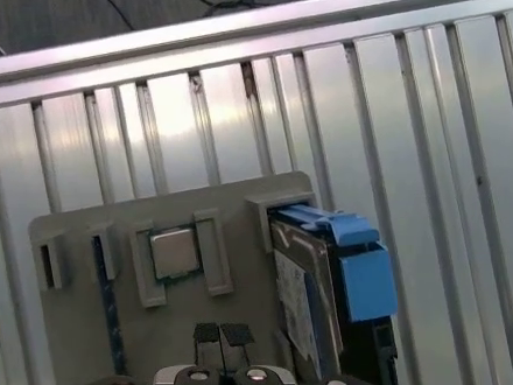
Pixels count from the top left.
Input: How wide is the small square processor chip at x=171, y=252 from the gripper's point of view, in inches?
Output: Close to 1.2 inches.
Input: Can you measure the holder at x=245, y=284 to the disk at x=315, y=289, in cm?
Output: About 12.3 centimetres apart.
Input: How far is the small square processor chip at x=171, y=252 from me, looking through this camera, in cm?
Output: About 32.5 centimetres.
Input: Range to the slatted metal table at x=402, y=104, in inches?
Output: It's 13.8 inches away.
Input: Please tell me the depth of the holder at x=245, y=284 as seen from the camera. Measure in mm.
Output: It's roughly 333 millimetres from the lens.
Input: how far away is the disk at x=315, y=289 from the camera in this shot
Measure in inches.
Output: I'd say 8.4 inches.
